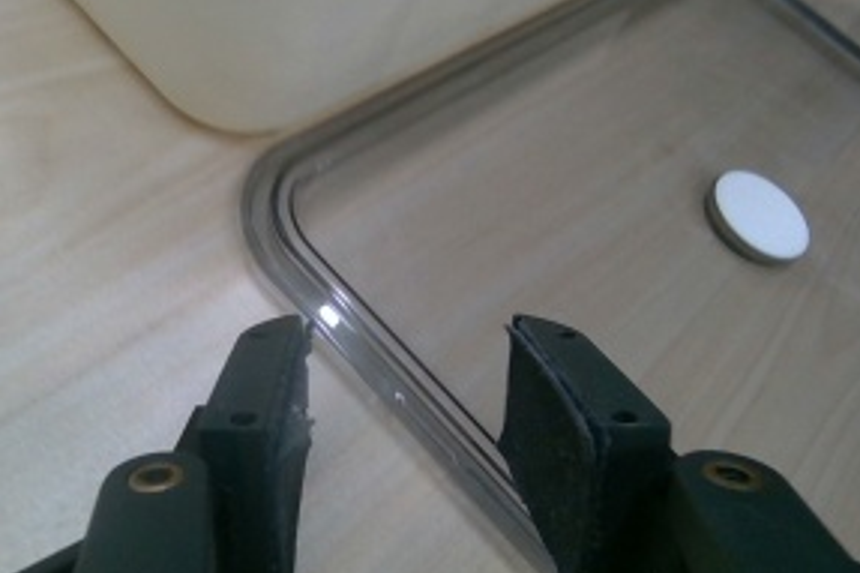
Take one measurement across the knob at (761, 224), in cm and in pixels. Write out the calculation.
True size ≈ 3.6 cm
Edge pixels: (715, 177), (795, 258)
Apparent size = sqrt((795 - 715)^2 + (258 - 177)^2) = 114 px
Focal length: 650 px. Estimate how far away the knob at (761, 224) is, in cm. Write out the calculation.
Distance = focal length * true size / apparent size = 650 * 3.6 / 114 = 20.5 cm
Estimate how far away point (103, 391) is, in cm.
13.3
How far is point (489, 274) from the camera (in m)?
0.175
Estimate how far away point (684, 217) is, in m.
0.210
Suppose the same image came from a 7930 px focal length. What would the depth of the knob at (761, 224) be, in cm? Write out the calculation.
Distance = focal length * true size / apparent size = 7930 * 3.6 / 114 = 250.4 cm
